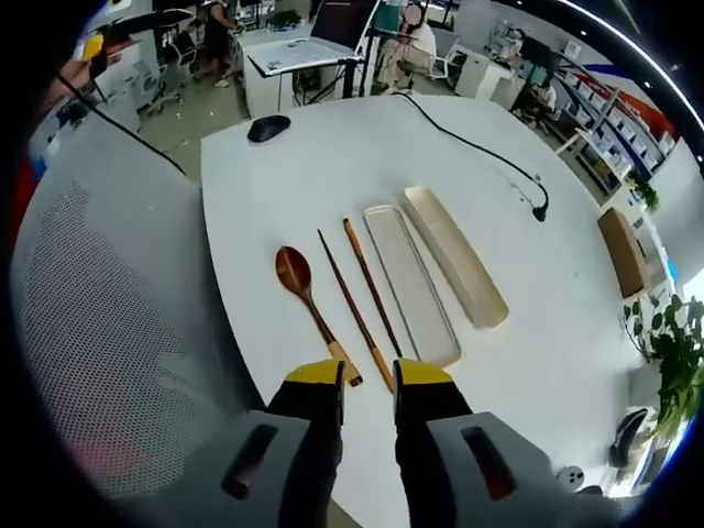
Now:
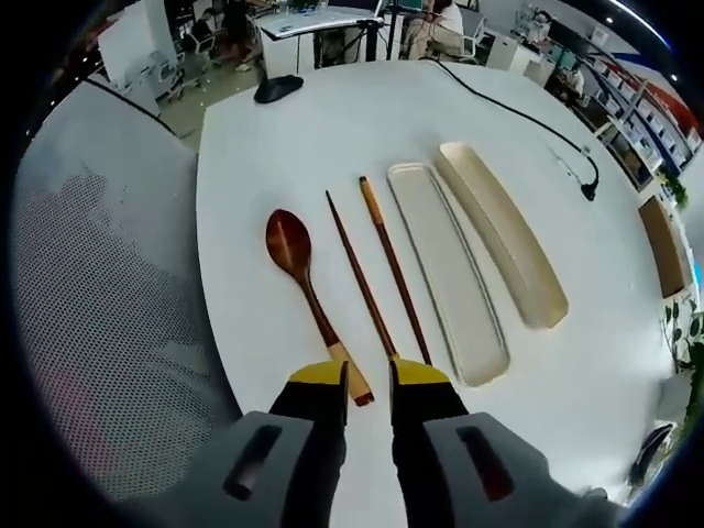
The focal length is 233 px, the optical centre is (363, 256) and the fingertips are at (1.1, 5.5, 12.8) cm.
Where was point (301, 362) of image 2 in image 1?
[302, 361]
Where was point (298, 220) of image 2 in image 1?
[299, 253]
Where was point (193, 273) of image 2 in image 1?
[203, 295]
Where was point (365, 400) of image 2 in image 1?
[356, 382]
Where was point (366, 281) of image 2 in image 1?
[352, 298]
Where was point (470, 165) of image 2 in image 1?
[429, 206]
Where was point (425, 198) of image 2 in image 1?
[394, 235]
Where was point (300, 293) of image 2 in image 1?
[305, 306]
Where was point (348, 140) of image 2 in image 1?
[331, 183]
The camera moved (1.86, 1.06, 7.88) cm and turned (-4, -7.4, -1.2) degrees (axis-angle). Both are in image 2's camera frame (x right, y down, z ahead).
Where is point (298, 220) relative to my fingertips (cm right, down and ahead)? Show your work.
In image 1: (299, 253)
Lens distortion: small
Corrected for the turn = (299, 253) rotated by (4, 7.4, 1.2) degrees = (331, 236)
Parallax in x = 331 - 298 = 33 px
Pixels from centre = 331 - 363 = -32 px
Depth = (focal length × move right - pixels from centre × move ahead) / parallax = (233 × 1.86 - (-32) × 7.88) / 33 = (433.38 - (-252.16)) / 33 = 685.54 / 33 = 20.8 cm
Right of the camera ≈ -6.0 cm
Down from the camera ≈ -3.4 cm
Offset = (right, down, depth) - fingertips = (-6.0, -3.4, 20.8) - (1.1, 5.5, 12.8) = (-7.1, -8.9, 8.0) cm
Between the fingers? no
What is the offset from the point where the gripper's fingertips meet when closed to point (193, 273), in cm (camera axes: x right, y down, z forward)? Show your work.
In image 1: (203, 295)
Lens distortion: too large to triangulate
Estimated depth ≈ 22.0 cm
Right of the camera ≈ -20.1 cm
Down from the camera ≈ 1.9 cm
Offset = (right, down, depth) - fingertips = (-20.1, 1.9, 22.0) - (1.1, 5.5, 12.8) = (-21.2, -3.6, 9.2) cm
Between the fingers? no
